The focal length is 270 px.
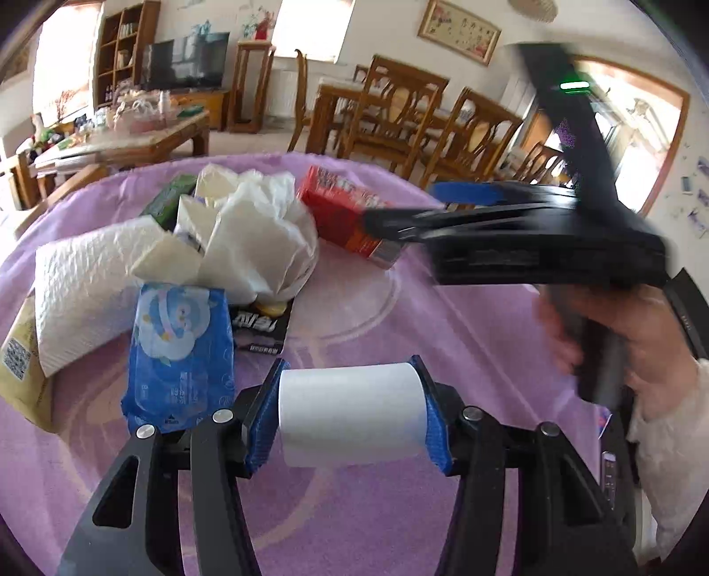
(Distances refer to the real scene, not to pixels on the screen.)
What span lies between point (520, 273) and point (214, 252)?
0.140 meters

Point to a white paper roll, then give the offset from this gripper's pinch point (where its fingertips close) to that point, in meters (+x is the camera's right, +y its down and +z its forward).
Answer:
[350,414], offset (0.001, 0.005, -0.044)

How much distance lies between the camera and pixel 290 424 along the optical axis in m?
0.084

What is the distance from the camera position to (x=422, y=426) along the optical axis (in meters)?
0.085

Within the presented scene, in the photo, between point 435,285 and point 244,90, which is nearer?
point 435,285

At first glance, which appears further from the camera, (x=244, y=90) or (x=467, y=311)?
(x=244, y=90)

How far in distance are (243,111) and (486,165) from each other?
2.700 meters

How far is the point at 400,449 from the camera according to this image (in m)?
0.085

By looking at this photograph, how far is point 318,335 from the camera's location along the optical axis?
0.516 ft

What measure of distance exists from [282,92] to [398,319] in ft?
11.247

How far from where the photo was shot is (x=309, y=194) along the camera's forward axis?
0.176m

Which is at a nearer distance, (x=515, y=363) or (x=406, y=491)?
(x=406, y=491)

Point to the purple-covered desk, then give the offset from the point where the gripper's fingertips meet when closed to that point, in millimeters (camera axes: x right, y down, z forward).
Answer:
(443,337), offset (66, -6, 48)

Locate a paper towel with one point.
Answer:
(89, 288)

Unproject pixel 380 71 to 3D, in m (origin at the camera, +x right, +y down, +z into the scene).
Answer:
(0.170, -1.196, 1.084)

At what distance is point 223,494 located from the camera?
45 mm

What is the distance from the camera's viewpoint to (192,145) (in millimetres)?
1659

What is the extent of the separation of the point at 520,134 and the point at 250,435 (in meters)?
4.090

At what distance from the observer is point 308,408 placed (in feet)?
0.284

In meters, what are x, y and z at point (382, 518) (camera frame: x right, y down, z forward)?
(0.016, 0.103, 0.094)
